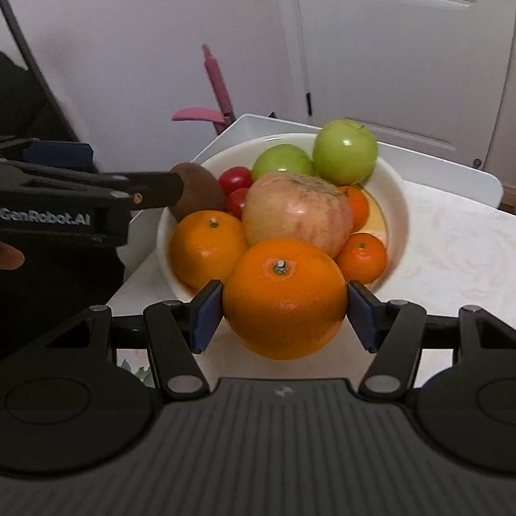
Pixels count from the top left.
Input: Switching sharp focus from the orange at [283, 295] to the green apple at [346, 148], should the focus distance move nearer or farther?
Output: farther
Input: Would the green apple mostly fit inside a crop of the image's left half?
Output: no
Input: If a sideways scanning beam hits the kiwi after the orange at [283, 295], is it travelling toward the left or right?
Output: left
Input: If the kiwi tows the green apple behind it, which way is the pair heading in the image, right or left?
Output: left
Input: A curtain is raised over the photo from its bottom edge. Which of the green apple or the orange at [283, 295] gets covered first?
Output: the orange
